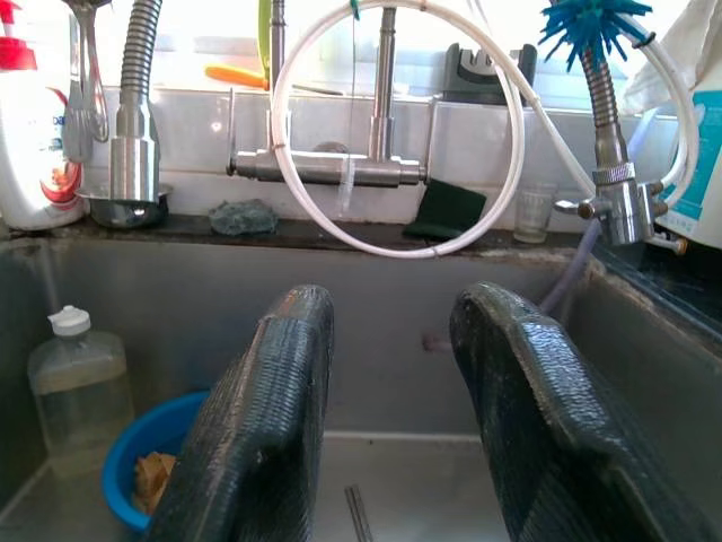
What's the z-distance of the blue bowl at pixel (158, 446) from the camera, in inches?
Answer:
17.3
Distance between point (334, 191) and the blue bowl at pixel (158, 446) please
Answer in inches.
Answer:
12.0
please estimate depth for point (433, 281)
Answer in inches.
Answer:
17.4
